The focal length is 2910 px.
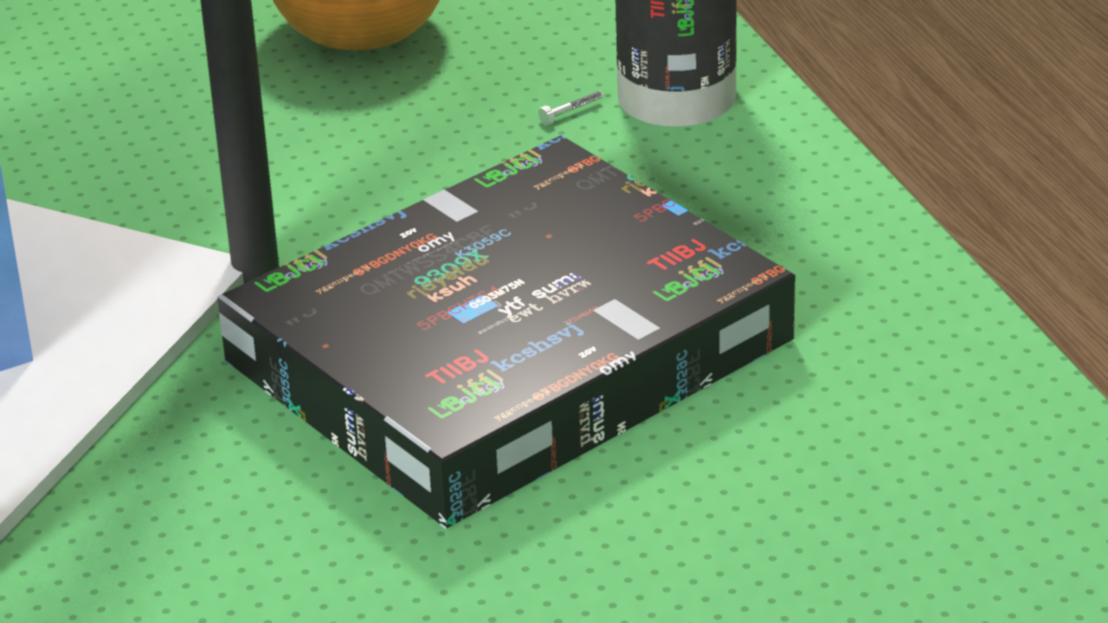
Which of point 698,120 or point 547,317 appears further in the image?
point 698,120

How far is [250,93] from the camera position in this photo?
960 millimetres

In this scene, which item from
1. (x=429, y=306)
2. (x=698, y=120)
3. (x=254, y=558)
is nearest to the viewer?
(x=254, y=558)

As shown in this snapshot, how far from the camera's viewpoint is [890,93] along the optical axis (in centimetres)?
228.5

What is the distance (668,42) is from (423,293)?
16.8 cm

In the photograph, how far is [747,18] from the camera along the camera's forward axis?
2.389 metres

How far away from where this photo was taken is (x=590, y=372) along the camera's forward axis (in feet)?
2.983

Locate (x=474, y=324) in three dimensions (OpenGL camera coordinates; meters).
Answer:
(-0.025, -0.004, -0.933)

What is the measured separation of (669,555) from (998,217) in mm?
1298

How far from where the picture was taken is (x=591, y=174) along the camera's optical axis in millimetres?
1004

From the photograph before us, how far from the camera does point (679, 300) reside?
94.0cm

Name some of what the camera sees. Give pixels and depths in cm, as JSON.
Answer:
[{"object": "box", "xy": [505, 325], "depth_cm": 93.1}]

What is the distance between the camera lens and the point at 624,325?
3.048 feet

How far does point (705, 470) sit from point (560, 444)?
0.046 meters

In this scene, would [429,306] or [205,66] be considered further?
[205,66]

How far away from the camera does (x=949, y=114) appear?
225.5cm

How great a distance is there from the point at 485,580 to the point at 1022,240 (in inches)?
51.01

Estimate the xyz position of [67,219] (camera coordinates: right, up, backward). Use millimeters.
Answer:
(-172, 33, -1031)
